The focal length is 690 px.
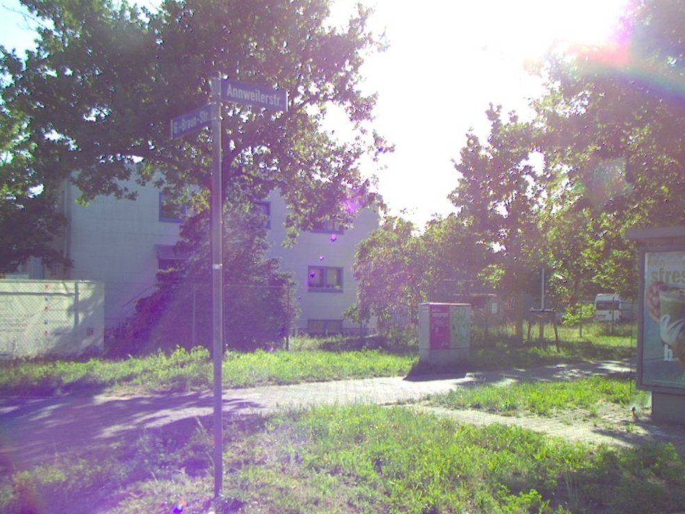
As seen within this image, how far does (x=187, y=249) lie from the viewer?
66.5 feet

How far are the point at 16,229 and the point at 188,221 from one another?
9.66 m

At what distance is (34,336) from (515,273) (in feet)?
63.6

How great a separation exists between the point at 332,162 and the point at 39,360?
24.0 feet

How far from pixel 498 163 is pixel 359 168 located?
52.5ft

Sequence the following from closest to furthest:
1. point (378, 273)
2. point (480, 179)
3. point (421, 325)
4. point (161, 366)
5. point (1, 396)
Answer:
1. point (1, 396)
2. point (161, 366)
3. point (421, 325)
4. point (378, 273)
5. point (480, 179)

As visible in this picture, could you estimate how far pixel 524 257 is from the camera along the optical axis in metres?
28.7

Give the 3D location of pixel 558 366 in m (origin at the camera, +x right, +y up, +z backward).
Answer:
(4.95, -2.43, -16.33)

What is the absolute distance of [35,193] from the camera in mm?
26053

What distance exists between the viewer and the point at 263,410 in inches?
317

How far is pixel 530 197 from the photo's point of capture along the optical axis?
28277mm

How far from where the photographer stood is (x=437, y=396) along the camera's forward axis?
403 inches

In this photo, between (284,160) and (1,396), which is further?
(284,160)

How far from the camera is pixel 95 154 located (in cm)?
1384

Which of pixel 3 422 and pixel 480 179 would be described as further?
pixel 480 179

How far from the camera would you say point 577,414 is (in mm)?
9173

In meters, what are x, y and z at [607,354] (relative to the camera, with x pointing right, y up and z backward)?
(7.24, -2.61, -19.65)

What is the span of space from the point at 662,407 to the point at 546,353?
908 centimetres

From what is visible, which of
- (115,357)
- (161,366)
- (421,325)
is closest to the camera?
(161,366)

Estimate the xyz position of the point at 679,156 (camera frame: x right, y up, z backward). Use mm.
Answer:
(6322, 1790, -13835)

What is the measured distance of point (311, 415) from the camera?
779 cm

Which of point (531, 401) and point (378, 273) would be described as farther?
point (378, 273)

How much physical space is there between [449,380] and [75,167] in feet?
27.5
